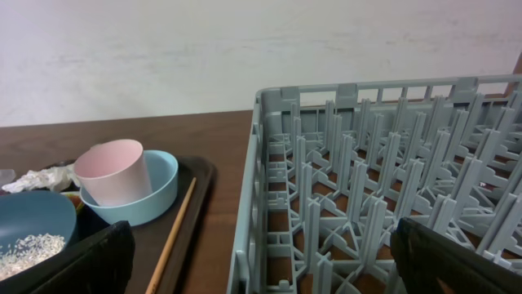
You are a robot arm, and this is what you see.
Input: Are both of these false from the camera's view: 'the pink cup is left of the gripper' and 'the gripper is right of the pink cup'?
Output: no
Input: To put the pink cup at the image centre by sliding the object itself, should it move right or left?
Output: right
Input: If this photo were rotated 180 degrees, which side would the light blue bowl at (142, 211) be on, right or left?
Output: right
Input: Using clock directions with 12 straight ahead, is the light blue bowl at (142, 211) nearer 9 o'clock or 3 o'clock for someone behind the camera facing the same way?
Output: 9 o'clock
